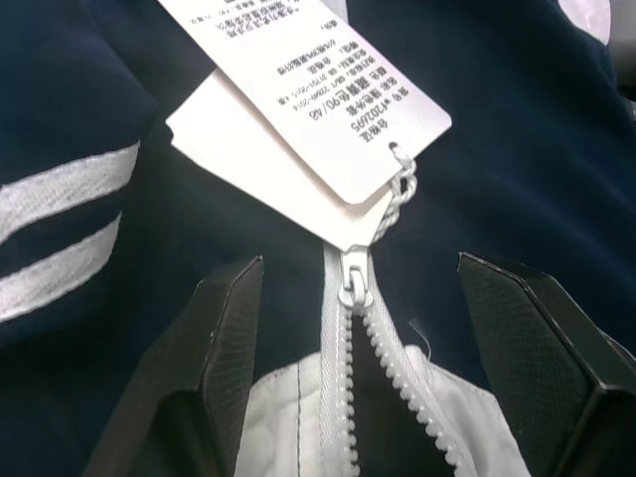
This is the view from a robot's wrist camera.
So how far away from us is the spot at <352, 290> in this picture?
117 mm
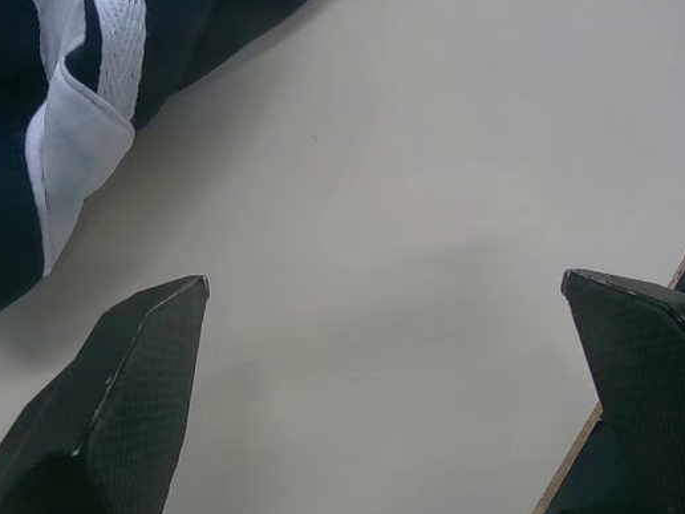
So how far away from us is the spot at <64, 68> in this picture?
105 mm
